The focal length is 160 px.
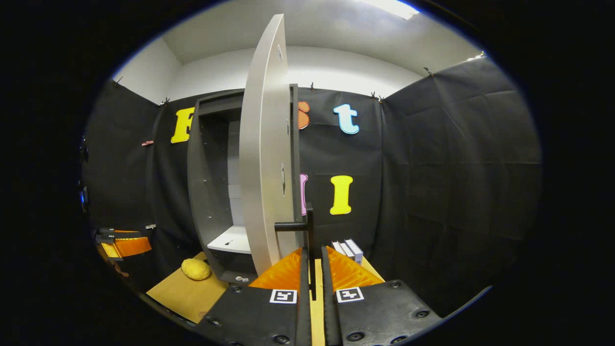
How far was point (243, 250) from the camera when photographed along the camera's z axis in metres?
0.422

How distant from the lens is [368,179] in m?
1.108

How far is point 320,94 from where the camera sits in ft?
3.478

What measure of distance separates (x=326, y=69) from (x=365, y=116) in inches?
25.55

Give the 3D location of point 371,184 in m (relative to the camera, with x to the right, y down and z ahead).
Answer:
(0.477, 0.096, 1.112)

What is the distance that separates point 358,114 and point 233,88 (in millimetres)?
1034

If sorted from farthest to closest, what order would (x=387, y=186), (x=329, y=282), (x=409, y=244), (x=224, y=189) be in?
(x=387, y=186) → (x=409, y=244) → (x=224, y=189) → (x=329, y=282)

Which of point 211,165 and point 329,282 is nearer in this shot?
point 329,282

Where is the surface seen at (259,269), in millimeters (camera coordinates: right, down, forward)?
(-46, 101, 116)

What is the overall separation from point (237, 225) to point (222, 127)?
51.2 centimetres

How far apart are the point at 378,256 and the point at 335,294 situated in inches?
55.31

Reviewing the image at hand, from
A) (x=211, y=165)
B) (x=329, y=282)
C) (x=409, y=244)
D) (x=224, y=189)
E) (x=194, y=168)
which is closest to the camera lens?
(x=329, y=282)

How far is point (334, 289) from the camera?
0.066 metres

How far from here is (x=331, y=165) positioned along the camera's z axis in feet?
3.475

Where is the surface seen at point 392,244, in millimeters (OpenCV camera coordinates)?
(653, 615, 963)

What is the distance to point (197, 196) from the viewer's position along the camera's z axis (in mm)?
425

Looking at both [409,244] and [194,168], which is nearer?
[194,168]

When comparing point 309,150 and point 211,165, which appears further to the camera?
point 309,150

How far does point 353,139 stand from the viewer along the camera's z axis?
1092 millimetres

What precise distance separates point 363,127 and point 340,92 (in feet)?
1.232

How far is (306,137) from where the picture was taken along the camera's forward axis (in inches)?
40.20

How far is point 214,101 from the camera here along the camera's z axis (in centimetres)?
43.2

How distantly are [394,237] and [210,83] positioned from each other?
6.760 feet
